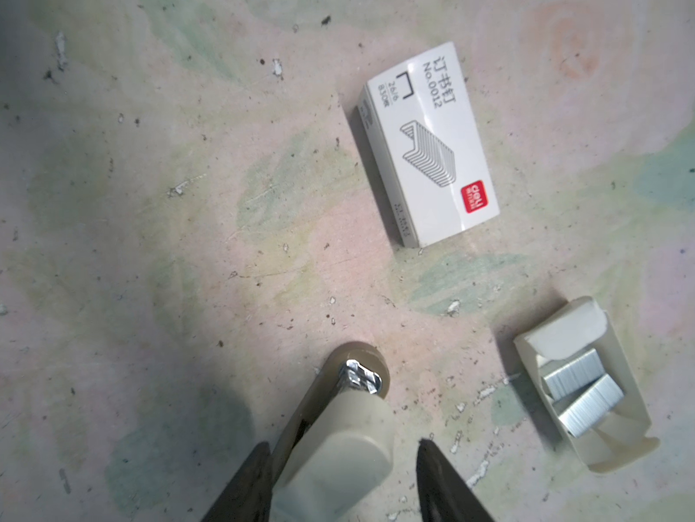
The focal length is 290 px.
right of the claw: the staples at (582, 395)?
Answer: Yes.
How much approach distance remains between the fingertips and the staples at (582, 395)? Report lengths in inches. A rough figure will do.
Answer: ~1 in.
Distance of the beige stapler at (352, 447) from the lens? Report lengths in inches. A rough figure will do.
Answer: ~3 in.
